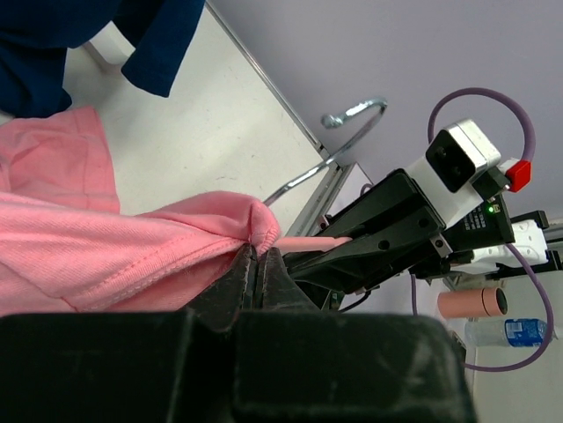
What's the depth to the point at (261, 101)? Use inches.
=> 25.0 inches
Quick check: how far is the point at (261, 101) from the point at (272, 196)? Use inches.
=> 7.5 inches
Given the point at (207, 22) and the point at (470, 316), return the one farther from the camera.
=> The point at (470, 316)
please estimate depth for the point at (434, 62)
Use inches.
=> 22.6 inches
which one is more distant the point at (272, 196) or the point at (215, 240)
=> The point at (272, 196)
